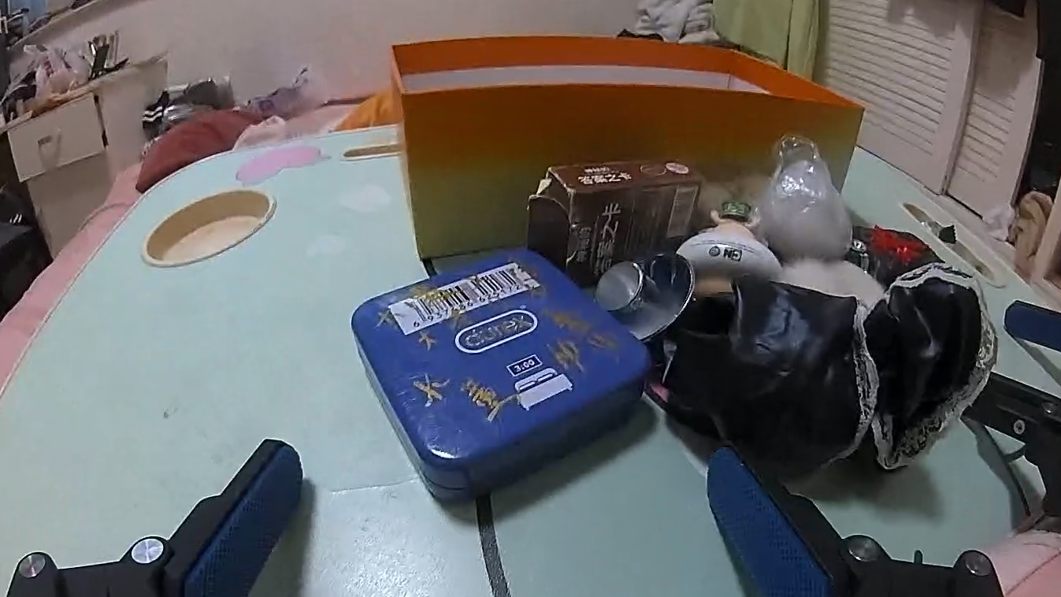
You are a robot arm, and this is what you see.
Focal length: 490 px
**If every pixel's y were replaced by height minus y, which side would the white fluffy toy land on, right or left?**
right

**Seen through the front of a slide of this image, which side holds the white fluffy toy, right or left?**
right

